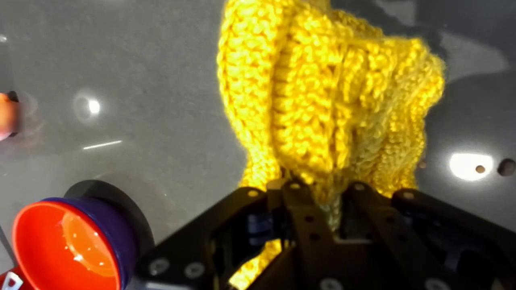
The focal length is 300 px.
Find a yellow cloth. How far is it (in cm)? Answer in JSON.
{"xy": [332, 85], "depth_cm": 12.7}
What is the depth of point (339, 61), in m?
0.125
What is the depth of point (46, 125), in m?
0.348
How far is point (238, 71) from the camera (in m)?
0.131
